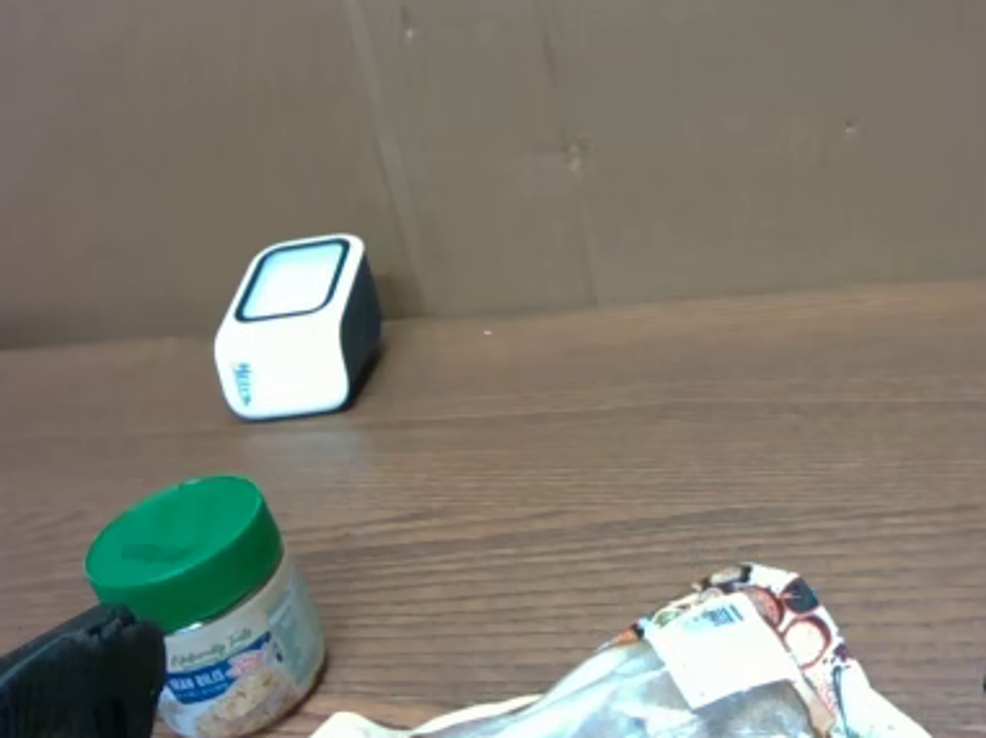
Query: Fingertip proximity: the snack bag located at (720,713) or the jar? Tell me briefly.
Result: The snack bag is nearer.
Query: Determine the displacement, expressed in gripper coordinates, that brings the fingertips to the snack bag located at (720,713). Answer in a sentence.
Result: It's 4.0 cm to the right, 14.3 cm down and 11.9 cm forward.
